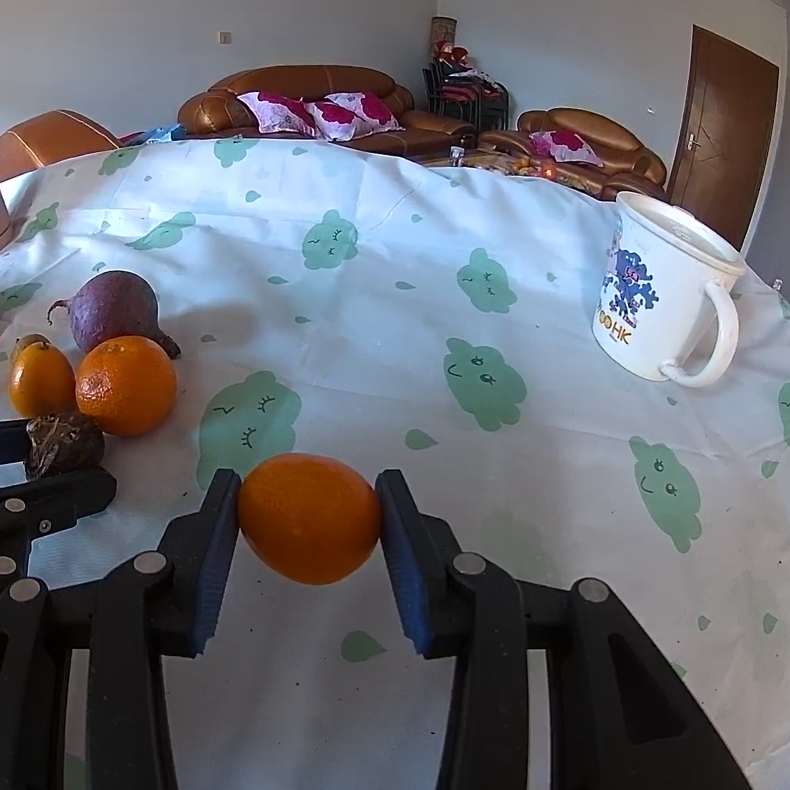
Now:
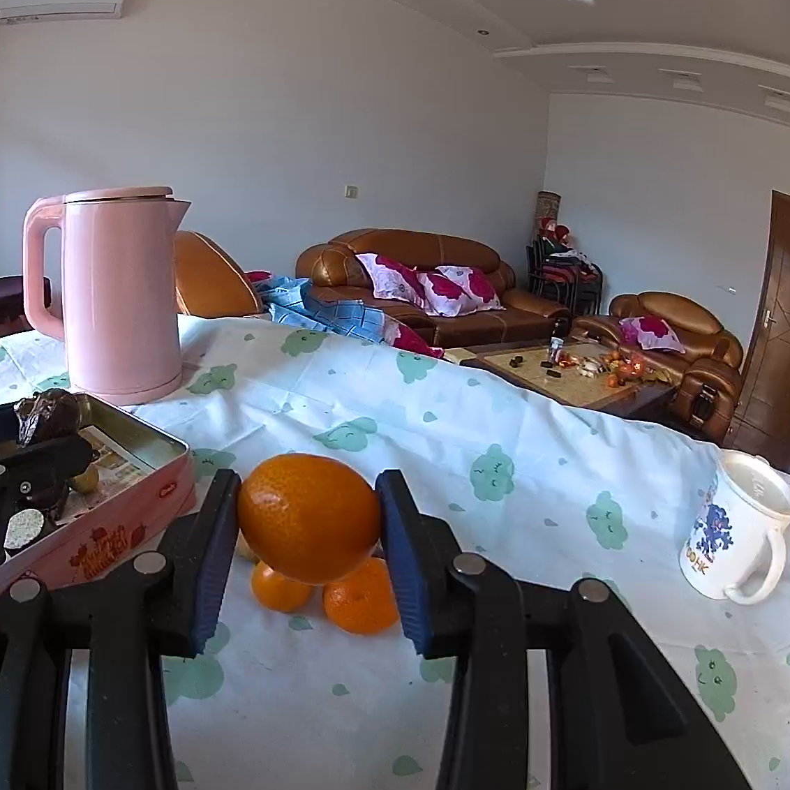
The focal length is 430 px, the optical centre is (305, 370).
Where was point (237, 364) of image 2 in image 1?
[59, 201]
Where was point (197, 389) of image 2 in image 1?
[23, 238]
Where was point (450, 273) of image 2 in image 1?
[341, 100]
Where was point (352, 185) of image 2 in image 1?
[224, 31]
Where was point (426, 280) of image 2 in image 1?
[314, 110]
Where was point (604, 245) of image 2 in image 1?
[511, 67]
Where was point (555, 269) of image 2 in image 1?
[455, 89]
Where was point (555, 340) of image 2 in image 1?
[455, 150]
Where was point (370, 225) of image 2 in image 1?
[250, 66]
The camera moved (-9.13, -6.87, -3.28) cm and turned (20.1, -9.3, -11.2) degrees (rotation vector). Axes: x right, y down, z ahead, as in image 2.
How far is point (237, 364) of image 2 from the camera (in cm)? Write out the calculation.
In image 1: (59, 201)
Lens distortion: too large to triangulate
Depth ≈ 50.2 cm
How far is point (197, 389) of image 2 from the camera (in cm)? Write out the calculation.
In image 1: (23, 238)
Lens distortion: too large to triangulate
Depth ≈ 48.1 cm
